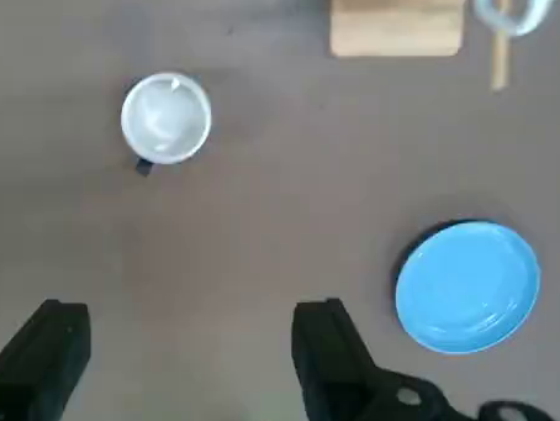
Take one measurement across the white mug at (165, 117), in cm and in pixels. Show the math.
Physical span ~ 10.3 cm
Opposite edges: (123, 134), (208, 102)
Span in the image = sqrt((208 - 123)**2 + (134 - 102)**2) = 91 px
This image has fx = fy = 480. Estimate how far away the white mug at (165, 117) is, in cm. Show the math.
Depth = focal length * physical span / span in the image = 480 * 10.3 / 91 = 54.3 cm
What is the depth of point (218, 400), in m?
0.712
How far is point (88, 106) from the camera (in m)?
0.596
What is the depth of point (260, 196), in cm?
63.2
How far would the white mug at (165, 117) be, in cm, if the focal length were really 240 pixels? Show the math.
Depth = focal length * physical span / span in the image = 240 * 10.3 / 91 = 27.2 cm
